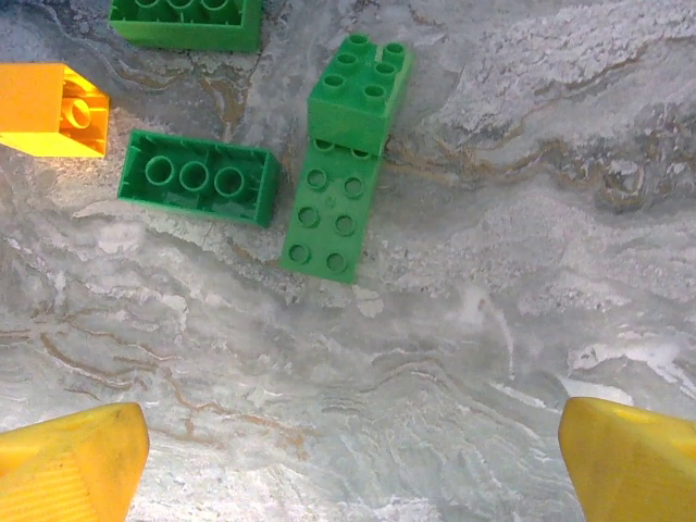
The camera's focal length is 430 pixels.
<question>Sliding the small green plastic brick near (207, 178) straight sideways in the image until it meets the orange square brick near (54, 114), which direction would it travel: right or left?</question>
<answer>left</answer>
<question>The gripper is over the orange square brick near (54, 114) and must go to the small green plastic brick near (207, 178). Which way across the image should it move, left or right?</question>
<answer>right</answer>
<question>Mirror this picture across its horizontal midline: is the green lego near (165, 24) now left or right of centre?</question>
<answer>left</answer>
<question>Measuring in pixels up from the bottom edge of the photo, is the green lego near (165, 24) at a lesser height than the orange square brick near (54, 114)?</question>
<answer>no</answer>
